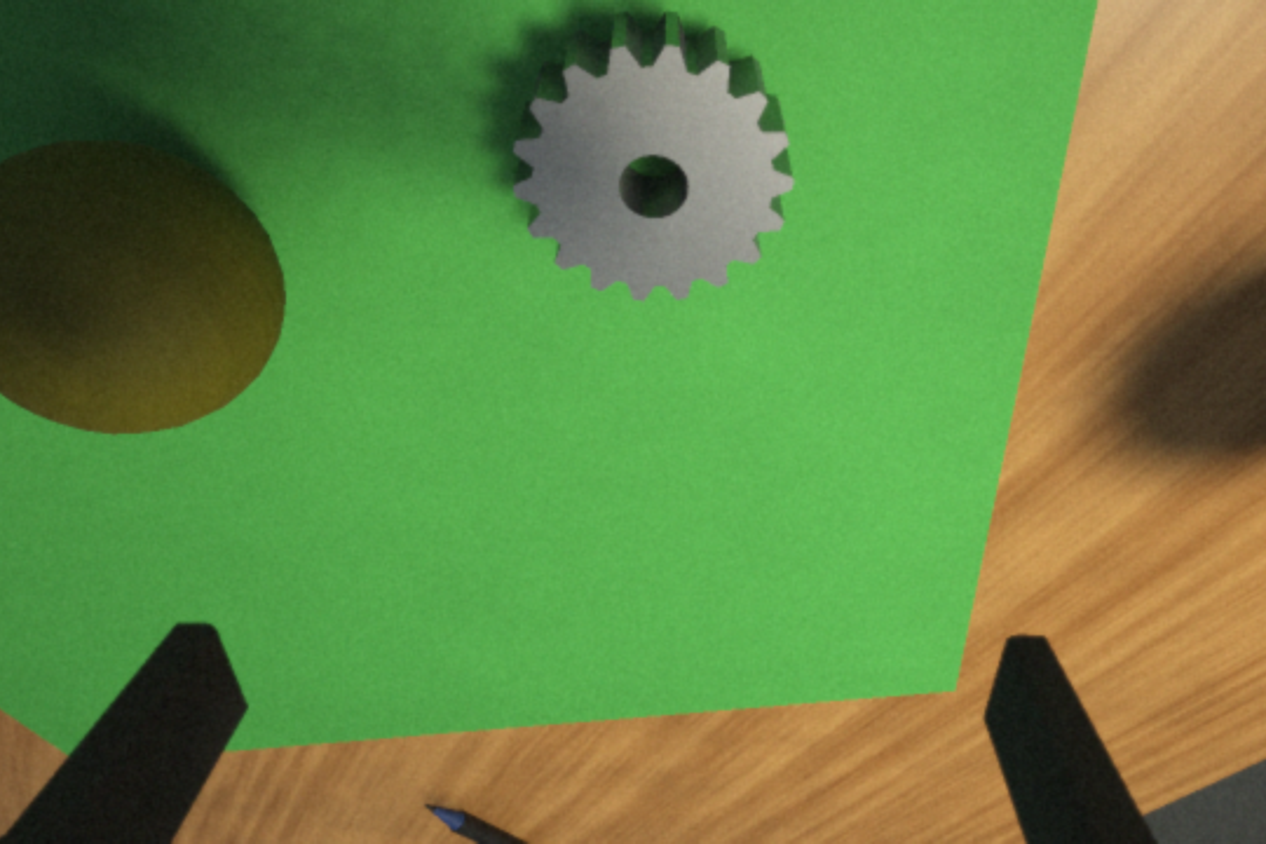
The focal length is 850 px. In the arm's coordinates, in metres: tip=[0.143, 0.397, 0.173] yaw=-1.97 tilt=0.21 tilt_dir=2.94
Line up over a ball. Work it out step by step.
Ball: pixel (113, 287)
Spot straight below the gripper: (634, 234)
Gap right in the picture ≈ -0.086 m
Gap up in the picture ≈ 0.009 m (measured in the arm's xy plane; from this camera angle, the point appears below the landing spot)
Picture right, in the arm's axes = (cos(yaw), sin(yaw)) = (cos(-1.97), sin(-1.97)) = (-0.389, -0.921)
Picture up, in the arm's axes = (-sin(yaw), cos(yaw)) = (0.921, -0.389)
Move = gap right × picture right + gap up × picture up = -0.086 × (-0.389, -0.921) + 0.009 × (0.921, -0.389) = (0.042, 0.076) m
Target = tip + move = (0.143, 0.397) + (0.042, 0.076) = (0.185, 0.473) m
Length of the move = √(0.042² + 0.076²) = 0.087 m
Lined up already (within 0.02 m)? 0.087 ≥ 0.02, so no
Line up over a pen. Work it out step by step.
Pen: pixel (472, 826)
Spot straight below the gripper: (634, 234)
Gap right in the picture ≈ -0.094 m
Gap up in the picture ≈ -0.350 m
Picture right, in the arm's axes = (cos(yaw), sin(yaw)) = (cos(-1.97), sin(-1.97)) = (-0.389, -0.921)
Picture up, in the arm's axes = (-sin(yaw), cos(yaw)) = (0.921, -0.389)
Move = gap right × picture right + gap up × picture up = -0.094 × (-0.389, -0.921) + (-0.350) × (0.921, -0.389) = (-0.286, 0.223) m
Target = tip + move = (0.143, 0.397) + (-0.286, 0.223) = (-0.143, 0.620) m
Length of the move = √((-0.286)² + 0.223²) = 0.363 m
Lined up already (within 0.02 m)? 0.363 ≥ 0.02, so no
